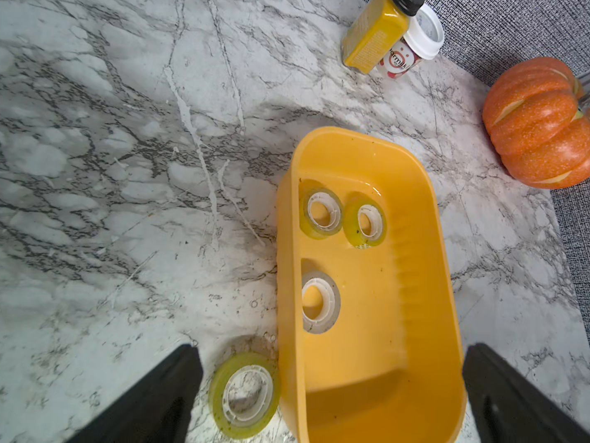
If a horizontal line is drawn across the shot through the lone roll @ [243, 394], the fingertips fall above it.
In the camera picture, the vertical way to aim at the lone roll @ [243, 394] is down.
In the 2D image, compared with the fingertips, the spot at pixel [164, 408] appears lower.
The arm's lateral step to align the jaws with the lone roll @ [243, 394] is 2.4 inches to the left.
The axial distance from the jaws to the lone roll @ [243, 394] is 2.3 inches.
